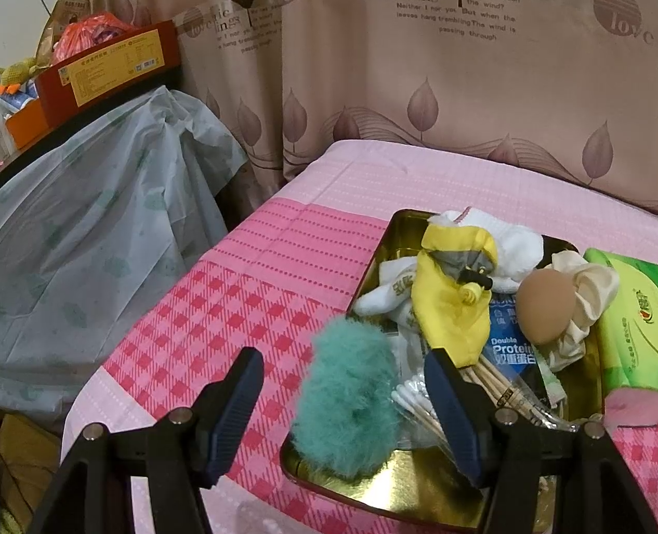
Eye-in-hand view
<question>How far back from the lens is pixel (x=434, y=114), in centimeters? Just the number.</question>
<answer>43.2</answer>
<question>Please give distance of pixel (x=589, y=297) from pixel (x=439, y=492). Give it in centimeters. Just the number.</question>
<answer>15.3</answer>
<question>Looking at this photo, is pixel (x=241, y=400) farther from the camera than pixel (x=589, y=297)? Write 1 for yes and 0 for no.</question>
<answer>0</answer>
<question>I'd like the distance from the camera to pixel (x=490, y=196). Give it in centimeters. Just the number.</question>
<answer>35.9</answer>
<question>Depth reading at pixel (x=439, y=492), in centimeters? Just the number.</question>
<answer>14.3</answer>
